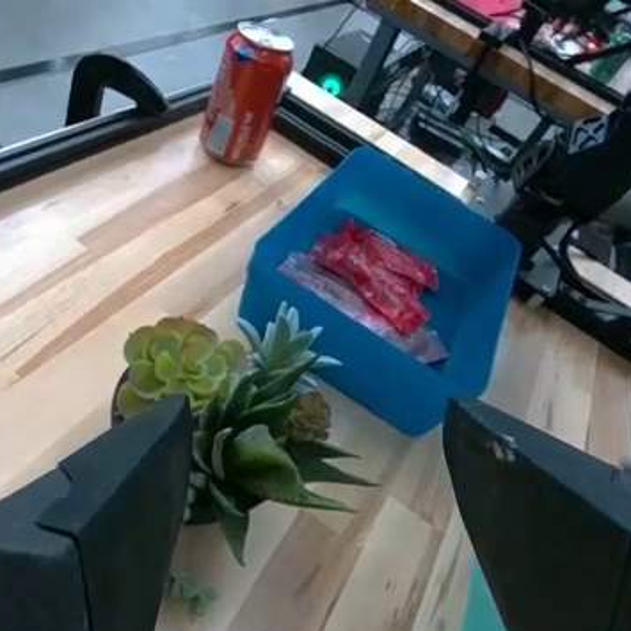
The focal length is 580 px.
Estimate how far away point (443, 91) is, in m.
2.59
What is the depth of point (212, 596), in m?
0.30
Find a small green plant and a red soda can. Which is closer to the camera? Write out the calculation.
Small green plant: pixel (183, 363), depth ≈ 29.3 cm
Red soda can: pixel (255, 70), depth ≈ 51.9 cm
Compare the depths: 29.3 < 51.9
Answer: small green plant
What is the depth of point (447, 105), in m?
2.60
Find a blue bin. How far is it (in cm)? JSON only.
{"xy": [372, 192], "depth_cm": 58.5}
